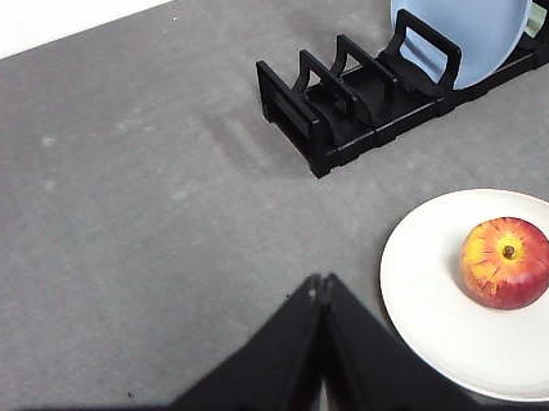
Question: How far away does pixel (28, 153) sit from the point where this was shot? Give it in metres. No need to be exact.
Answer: 0.67 m

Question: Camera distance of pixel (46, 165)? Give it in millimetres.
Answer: 654 mm

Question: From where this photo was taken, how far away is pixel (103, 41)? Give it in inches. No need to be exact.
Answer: 31 in

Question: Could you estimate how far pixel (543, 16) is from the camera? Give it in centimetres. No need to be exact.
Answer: 68 cm

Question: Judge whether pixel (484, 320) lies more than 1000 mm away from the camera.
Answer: No

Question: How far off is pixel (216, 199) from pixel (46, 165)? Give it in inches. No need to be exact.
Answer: 8 in

